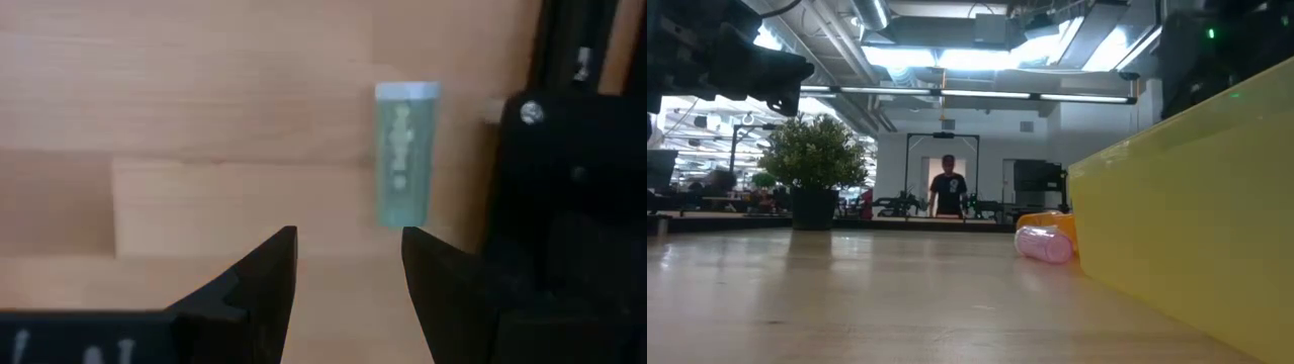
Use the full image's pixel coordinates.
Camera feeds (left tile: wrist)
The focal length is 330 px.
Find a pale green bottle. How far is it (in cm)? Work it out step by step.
Location: (407, 152)
Endpoints: (376, 155), (431, 155)
Apparent size = 431 − 376 = 55 px
True size ≈ 2.6 cm
Depth = focal length × true size ÷ apparent size = 330 × 2.6 ÷ 55 = 15.6 cm
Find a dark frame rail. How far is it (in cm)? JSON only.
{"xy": [565, 172], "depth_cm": 14.2}
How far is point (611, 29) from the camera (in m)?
0.139
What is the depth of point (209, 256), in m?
0.157
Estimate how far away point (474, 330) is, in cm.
6.5
